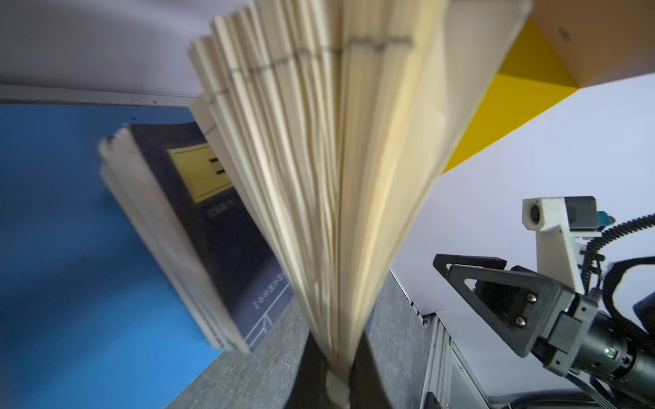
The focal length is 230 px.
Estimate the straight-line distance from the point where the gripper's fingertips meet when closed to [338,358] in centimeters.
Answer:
2.3

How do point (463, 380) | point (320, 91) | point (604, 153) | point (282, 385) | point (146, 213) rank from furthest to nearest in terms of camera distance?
point (463, 380)
point (604, 153)
point (282, 385)
point (146, 213)
point (320, 91)

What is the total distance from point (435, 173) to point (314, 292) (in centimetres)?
4.8

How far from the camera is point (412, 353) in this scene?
0.528 m

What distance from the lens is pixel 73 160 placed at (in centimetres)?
15.5

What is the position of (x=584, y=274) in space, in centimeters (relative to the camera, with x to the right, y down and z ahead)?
(23.4, 6.3, 21.2)

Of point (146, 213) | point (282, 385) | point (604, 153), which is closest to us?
point (146, 213)

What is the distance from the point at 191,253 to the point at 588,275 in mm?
330

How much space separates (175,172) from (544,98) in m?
0.257

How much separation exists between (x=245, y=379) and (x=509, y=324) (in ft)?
0.969

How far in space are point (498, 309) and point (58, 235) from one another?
0.333 meters

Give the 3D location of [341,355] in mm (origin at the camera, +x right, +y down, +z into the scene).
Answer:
(3, 45, 71)

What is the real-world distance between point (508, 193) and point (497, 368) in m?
0.473

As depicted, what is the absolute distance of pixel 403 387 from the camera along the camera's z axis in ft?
1.515

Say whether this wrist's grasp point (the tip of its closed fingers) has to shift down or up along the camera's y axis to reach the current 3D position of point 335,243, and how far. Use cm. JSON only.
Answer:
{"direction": "up", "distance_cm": 4.0}

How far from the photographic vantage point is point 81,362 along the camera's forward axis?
0.119 m

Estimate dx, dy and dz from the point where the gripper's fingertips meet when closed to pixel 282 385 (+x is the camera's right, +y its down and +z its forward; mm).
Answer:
(-65, 184, 219)

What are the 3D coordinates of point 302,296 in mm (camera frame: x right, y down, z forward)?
(-9, 28, 72)

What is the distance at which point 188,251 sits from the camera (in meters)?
0.129

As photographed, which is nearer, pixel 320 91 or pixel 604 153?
pixel 320 91

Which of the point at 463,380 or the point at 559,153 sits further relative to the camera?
the point at 463,380

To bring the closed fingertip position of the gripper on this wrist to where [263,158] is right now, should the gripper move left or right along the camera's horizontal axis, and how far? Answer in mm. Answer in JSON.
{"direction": "left", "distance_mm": 18}

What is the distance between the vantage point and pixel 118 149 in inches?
4.71

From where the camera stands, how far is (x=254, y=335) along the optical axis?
0.470 feet

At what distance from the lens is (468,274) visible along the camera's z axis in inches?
8.40

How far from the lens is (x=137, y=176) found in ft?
0.399
